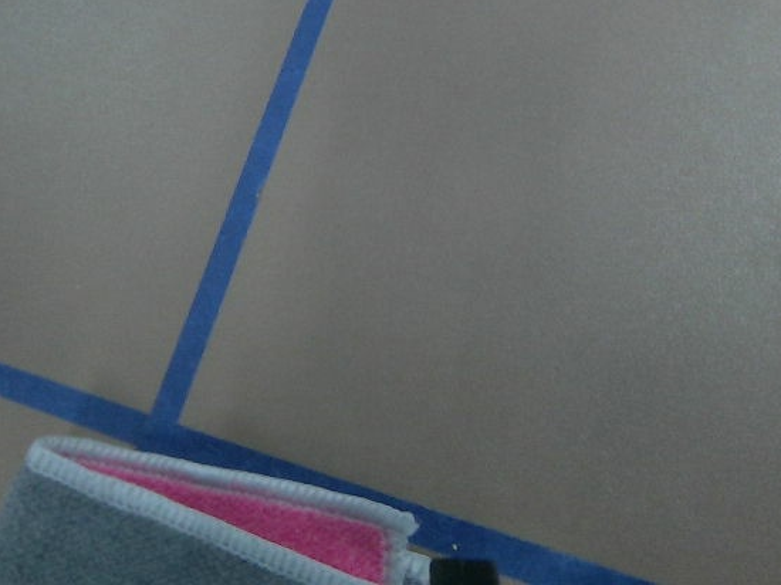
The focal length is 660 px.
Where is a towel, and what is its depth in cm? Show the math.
Location: (95, 513)
Endpoints: (2, 511), (395, 511)
Size in the image = 395 - 2 = 393 px
Actual size ≈ 10.9 cm
Depth = focal length * actual size / size in the image = 660 * 10.9 / 393 = 18.3 cm
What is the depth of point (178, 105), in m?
0.244
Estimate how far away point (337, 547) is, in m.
0.169
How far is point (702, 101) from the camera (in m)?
0.207
